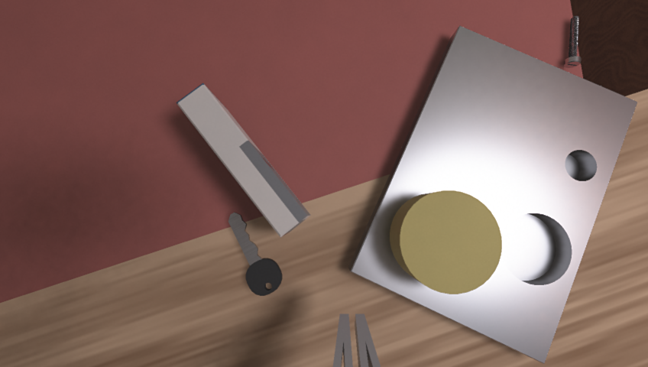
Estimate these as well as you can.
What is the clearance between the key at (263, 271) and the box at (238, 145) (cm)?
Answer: 1.5
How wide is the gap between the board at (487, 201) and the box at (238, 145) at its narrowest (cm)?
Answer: 3.1
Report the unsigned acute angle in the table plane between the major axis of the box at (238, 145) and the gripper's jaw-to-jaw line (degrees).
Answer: 52
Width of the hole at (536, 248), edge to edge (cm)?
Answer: 3.8
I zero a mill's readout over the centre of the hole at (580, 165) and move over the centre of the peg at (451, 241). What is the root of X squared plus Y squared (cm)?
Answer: 9.0
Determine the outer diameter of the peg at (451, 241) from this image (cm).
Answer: 4.7
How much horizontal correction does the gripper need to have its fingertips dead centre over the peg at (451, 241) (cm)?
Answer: 5.6
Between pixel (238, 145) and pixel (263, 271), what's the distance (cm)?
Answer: 7.1
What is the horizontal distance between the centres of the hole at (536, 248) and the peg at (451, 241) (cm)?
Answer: 5.4
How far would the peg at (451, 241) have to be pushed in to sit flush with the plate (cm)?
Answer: 2.0
